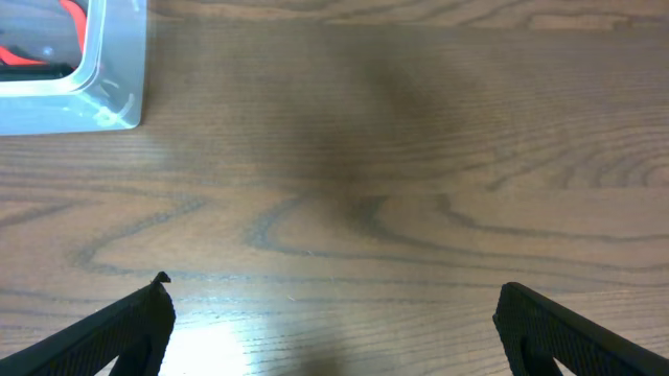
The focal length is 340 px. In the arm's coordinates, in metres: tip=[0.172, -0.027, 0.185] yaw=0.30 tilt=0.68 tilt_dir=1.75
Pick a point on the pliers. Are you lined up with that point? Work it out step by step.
Pliers: pixel (19, 68)
Going straight down, the gripper lands at: (309, 285)
Offset right in the image: about -0.254 m
Offset up in the image: about 0.179 m
Image right, in the arm's axes = (cos(yaw), sin(yaw)) = (cos(0.30), sin(0.30)) = (0.955, 0.296)
Image up, in the arm's axes = (-sin(yaw), cos(yaw)) = (-0.296, 0.955)
Move = offset right * image right + offset up * image up = -0.254 * (0.955, 0.296) + 0.179 * (-0.296, 0.955) = (-0.296, 0.096) m
New position = tip + move = (0.172, -0.027) + (-0.296, 0.096) = (-0.124, 0.069) m
Distance to move = sqrt((-0.296)^2 + 0.096^2) = 0.311 m
Lined up (within 0.02 m)? 0.311 >= 0.02, so no
